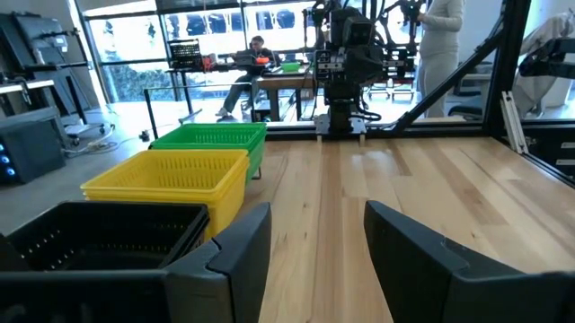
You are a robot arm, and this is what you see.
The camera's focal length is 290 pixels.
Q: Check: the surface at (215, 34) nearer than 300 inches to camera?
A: Yes
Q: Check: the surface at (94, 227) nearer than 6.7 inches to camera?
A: No
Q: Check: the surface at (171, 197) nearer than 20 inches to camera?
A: Yes
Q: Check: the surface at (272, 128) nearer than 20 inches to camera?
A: No
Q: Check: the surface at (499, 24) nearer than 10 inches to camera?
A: No
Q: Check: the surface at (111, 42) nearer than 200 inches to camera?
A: Yes
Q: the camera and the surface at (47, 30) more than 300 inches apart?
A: No
